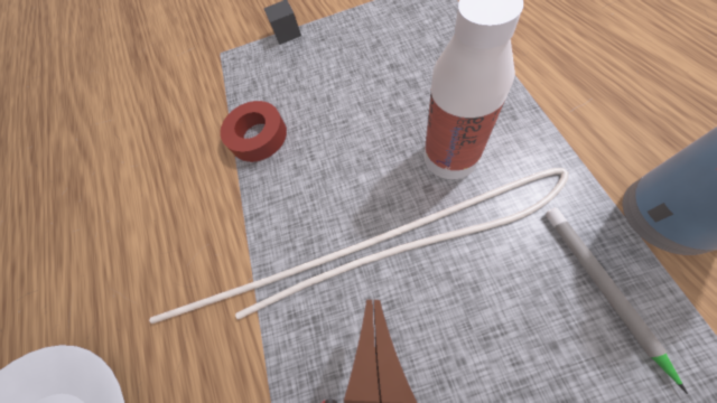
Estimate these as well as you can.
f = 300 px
[request] What depth would a depth sensor at the camera report for the bottle at pixel [471, 85]? Tell me briefly.
[reply] About 17.0 centimeters from the camera.
[request] depth from camera for the spot at pixel [137, 283]
Tell me briefly.
[reply] Close to 26.3 centimeters.
[request] Looking at this photo, what's the depth of the block at pixel [282, 21]? Tell me briefly.
[reply] It's roughly 34.4 centimeters from the lens.
[request] What's the depth to the spot at pixel [333, 158]? Tell me briefly.
[reply] I'd estimate 28.7 centimeters.
[request] Find the depth of the pen at pixel [614, 296]. Tell me briefly.
[reply] Depth: 20.0 centimeters.
